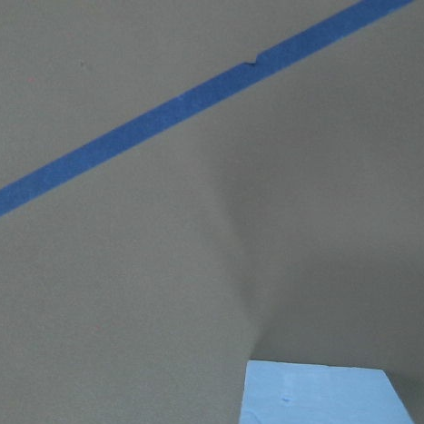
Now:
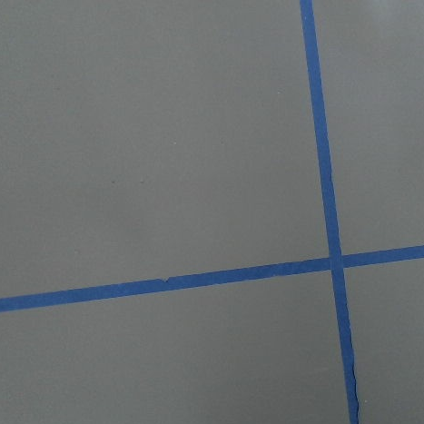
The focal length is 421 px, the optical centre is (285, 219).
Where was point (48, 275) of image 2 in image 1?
[59, 129]
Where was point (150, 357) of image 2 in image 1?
[276, 203]
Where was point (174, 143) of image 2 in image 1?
out of view
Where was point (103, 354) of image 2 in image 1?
[202, 224]
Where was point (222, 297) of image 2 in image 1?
[358, 61]
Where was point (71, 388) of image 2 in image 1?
[173, 294]
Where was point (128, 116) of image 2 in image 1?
out of view
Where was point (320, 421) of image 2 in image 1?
out of view
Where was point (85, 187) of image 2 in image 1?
out of view
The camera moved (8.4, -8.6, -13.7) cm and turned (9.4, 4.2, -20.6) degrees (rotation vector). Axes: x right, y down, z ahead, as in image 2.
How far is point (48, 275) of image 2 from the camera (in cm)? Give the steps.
In image 1: (59, 129)
Lens distortion: small
Corrected for the turn = (59, 129) rotated by (-9.4, -4.2, 20.6) degrees = (62, 117)
Parallax in y = 117 - 275 = -158 px
Pixels from centre = 117 - 219 = -102 px
Depth = (focal length * move down - pixels from centre * move ahead) / parallax = (421 * (-8.6) - (-102) * (-13.7)) / (-158) = (-3620.6 - 1397.4) / (-158) = -5018 / (-158) = 31.8 cm
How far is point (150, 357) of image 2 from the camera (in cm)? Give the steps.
In image 1: (276, 203)
Lens distortion: small
Corrected for the turn = (276, 203) rotated by (-9.4, -4.2, 20.6) degrees = (239, 263)
Parallax in y = 263 - 357 = -94 px
Pixels from centre = 263 - 219 = 44 px
Depth = (focal length * move down - pixels from centre * move ahead) / parallax = (421 * (-8.6) - 44 * (-13.7)) / (-94) = (-3620.6 - (-602.8)) / (-94) = -3017.8 / (-94) = 32.1 cm
